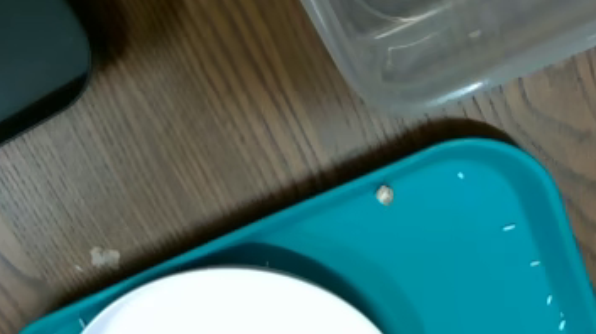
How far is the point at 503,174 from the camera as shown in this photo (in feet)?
0.86

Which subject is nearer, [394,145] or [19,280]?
[394,145]

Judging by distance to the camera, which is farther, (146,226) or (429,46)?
(146,226)

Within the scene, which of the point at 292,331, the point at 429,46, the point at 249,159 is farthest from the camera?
the point at 292,331

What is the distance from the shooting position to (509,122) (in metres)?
0.26

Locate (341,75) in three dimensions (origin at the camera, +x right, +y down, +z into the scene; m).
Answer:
(0.020, -0.042, 0.255)

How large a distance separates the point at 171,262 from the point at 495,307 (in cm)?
17.1

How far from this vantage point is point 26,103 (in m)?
0.26

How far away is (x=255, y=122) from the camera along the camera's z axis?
261mm

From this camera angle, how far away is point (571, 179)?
27.0 cm

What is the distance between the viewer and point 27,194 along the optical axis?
0.894 feet

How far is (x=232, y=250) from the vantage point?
27.6cm

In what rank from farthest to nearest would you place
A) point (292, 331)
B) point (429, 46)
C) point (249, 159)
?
point (292, 331) → point (249, 159) → point (429, 46)

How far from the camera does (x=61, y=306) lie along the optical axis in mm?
291

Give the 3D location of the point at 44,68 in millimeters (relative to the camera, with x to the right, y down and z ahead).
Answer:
(-114, -44, 251)

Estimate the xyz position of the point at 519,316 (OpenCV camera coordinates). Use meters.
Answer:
(0.119, 0.081, 0.289)

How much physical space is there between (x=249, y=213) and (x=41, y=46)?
121 millimetres

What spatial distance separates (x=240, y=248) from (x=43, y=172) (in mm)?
102

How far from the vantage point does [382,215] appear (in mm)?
271

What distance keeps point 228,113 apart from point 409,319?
0.474ft

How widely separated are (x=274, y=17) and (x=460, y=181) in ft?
0.39

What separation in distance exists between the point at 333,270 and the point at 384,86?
97 mm

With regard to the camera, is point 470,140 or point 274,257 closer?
point 470,140
